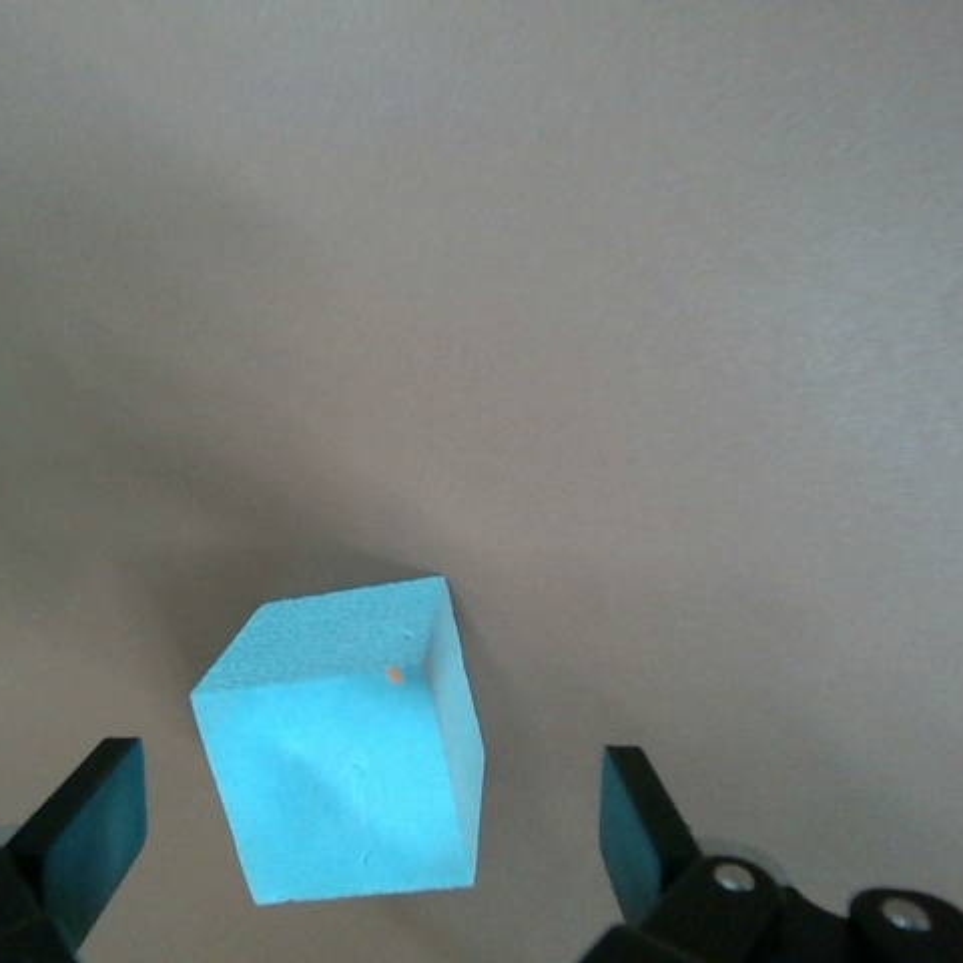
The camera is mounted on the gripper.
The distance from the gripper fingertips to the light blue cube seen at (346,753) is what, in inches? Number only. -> 0.7
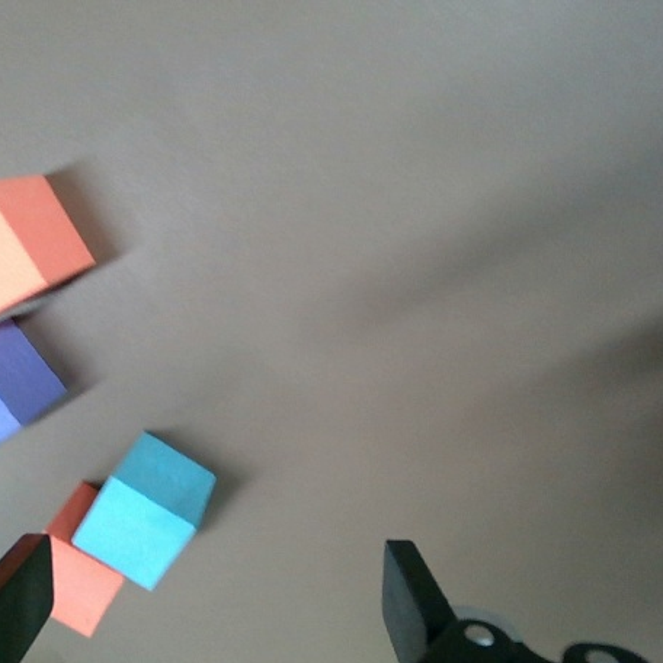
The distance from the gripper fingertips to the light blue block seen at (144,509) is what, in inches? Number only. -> 7.3
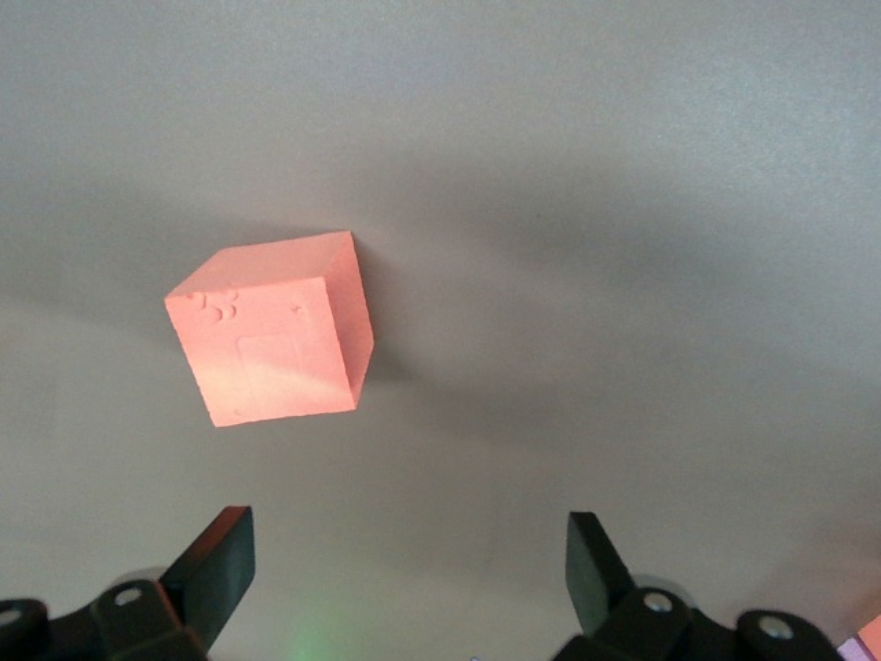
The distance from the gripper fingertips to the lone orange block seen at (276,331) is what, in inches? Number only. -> 3.7
